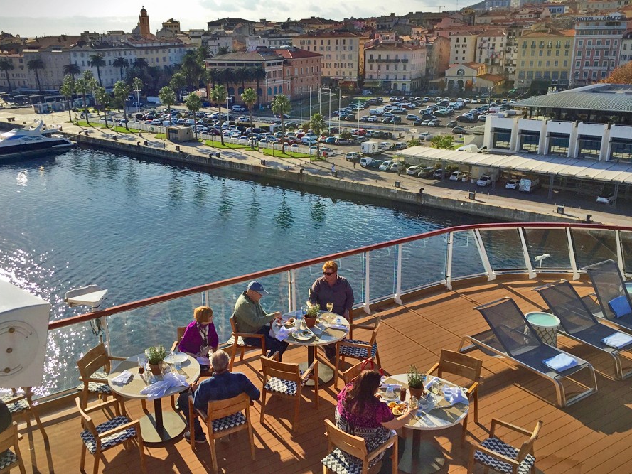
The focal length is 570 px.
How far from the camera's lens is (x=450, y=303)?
7701mm

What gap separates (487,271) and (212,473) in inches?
204

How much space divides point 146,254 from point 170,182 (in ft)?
55.4

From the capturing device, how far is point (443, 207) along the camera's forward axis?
35.5m

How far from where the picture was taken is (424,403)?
4.57 m

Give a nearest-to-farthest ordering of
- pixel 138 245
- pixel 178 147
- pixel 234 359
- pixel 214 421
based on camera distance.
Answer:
pixel 214 421 → pixel 234 359 → pixel 138 245 → pixel 178 147

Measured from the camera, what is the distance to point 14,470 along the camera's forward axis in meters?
4.54

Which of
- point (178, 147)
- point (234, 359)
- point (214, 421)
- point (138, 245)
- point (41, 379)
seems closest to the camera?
point (41, 379)

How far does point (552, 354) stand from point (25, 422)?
5.15 meters

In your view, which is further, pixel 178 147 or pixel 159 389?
pixel 178 147

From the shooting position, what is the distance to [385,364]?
6254 mm

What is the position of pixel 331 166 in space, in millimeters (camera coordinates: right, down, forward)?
(1214, -5474, 44326)

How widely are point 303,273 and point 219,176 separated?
4128 centimetres

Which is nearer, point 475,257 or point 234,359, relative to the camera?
point 234,359

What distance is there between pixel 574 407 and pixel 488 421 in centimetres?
92

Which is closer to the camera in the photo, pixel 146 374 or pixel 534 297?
pixel 146 374

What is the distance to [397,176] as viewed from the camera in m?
41.2

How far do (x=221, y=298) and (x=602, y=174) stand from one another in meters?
34.6

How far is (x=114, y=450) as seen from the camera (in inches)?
190

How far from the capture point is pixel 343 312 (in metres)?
6.50

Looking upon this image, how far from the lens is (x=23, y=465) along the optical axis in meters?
4.56

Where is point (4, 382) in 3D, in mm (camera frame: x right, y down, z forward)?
(-1791, 838, 3261)

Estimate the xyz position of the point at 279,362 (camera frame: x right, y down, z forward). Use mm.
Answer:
(-325, 1128, 5107)
